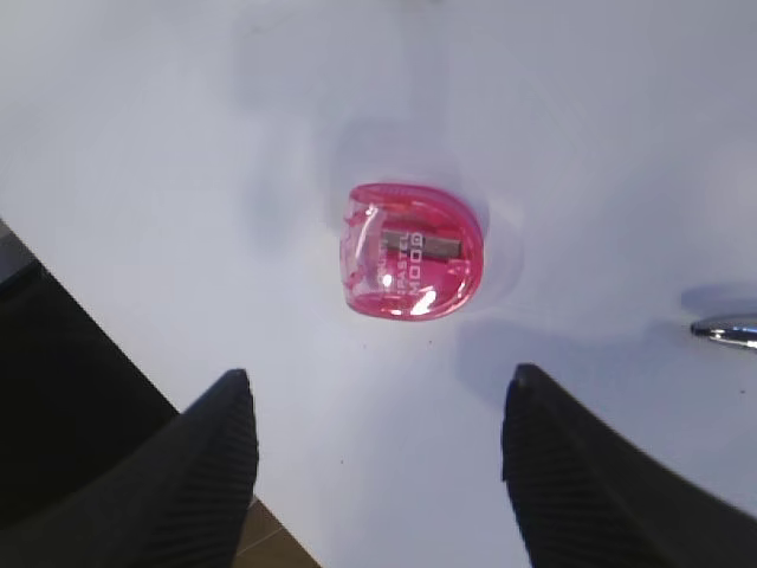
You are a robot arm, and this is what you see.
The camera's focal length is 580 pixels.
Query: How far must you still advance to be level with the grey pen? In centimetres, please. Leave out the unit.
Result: 3.6
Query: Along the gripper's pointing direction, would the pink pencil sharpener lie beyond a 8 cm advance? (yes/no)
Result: No
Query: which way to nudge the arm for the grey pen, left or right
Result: right
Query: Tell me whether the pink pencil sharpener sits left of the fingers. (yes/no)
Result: No
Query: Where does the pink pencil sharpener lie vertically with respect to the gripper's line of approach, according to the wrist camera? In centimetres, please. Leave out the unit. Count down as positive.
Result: -0.9
